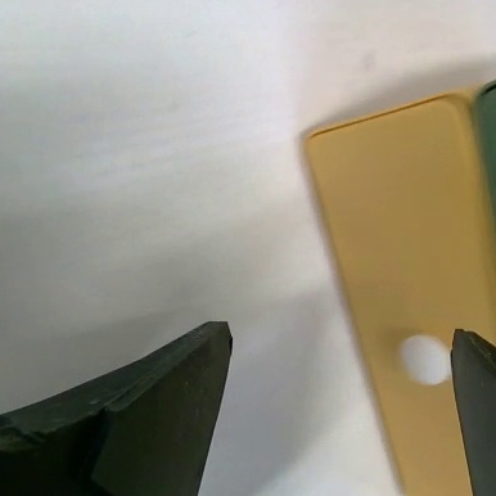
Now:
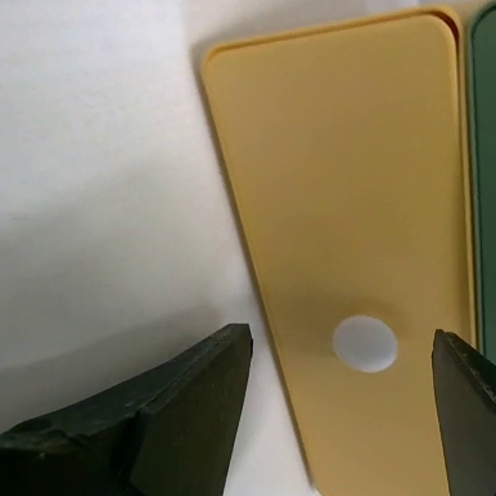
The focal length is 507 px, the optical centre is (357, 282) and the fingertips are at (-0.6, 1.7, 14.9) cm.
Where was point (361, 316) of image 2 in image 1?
[420, 336]
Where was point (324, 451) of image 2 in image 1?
[408, 462]
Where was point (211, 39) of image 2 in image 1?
[316, 126]
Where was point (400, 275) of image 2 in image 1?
[448, 301]
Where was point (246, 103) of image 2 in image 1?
[330, 171]
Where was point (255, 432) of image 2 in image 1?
[343, 433]
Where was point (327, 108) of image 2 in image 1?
[381, 172]
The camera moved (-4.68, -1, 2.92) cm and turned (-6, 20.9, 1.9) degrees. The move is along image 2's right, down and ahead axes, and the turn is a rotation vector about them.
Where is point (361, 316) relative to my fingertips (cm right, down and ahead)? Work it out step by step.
Same point in image 1: (420, 336)
Lens distortion: small
Without the rotation = (420, 336) rotated by (6, -20.9, -1.9) degrees = (233, 284)
Parallax in x = 233 - 361 = -128 px
Pixels from centre = 233 - 357 = -124 px
Depth = (focal length * move right - pixels from centre * move ahead) / parallax = (507 * (-4.68) - (-124) * 2.92) / (-128) = (-2372.76 - (-362.08)) / (-128) = -2010.68 / (-128) = 15.7 cm
Right of the camera = (x - centre x) * depth / focal length = (361 - 357) * 15.7 / 507 = 0.1 cm
Down from the camera = (y - centre y) * depth / focal length = (316 - 282) * 15.7 / 507 = 1.1 cm
From the fingertips = (right, down, depth) - fingertips = (0.1, 1.1, 15.7) - (-0.6, 1.7, 14.9) = (0.7, -0.6, 0.8) cm
Between the fingers? maybe
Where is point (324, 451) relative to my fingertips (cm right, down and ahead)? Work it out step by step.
Same point in image 1: (408, 462)
Lens distortion: small
Without the rotation = (408, 462) rotated by (6, -20.9, -1.9) degrees = (226, 409)
Parallax in x = 226 - 324 = -98 px
Pixels from centre = 226 - 357 = -131 px
Depth = (focal length * move right - pixels from centre * move ahead) / parallax = (507 * (-4.68) - (-131) * 2.92) / (-98) = (-2372.76 - (-382.52)) / (-98) = -1990.24 / (-98) = 20.3 cm
Right of the camera = (x - centre x) * depth / focal length = (324 - 357) * 20.3 / 507 = -1.3 cm
Down from the camera = (y - centre y) * depth / focal length = (451 - 282) * 20.3 / 507 = 6.8 cm
From the fingertips = (right, down, depth) - fingertips = (-1.3, 6.8, 20.3) - (-0.6, 1.7, 14.9) = (-0.7, 5.1, 5.4) cm
Between the fingers? no
